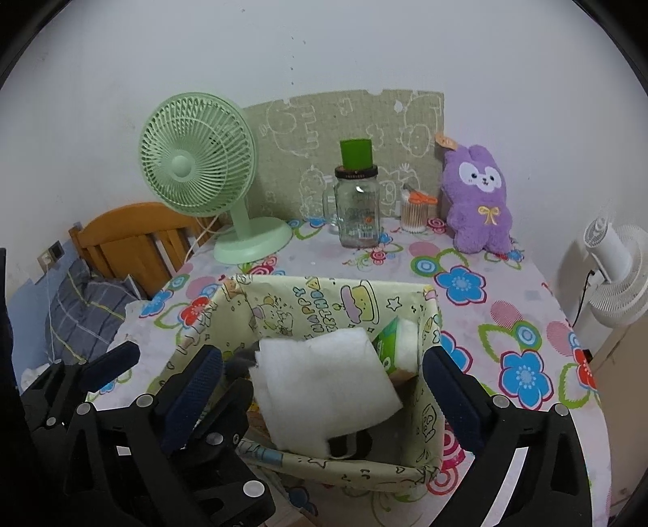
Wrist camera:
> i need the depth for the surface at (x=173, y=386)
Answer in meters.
about 0.075 meters
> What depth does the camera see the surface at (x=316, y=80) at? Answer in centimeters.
about 38.1 centimeters
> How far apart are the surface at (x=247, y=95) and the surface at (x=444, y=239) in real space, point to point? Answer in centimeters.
about 50.5 centimeters
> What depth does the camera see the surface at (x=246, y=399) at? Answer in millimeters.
about 103 millimeters
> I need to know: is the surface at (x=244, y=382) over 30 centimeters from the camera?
no
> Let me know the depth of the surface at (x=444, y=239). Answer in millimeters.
about 431 millimeters
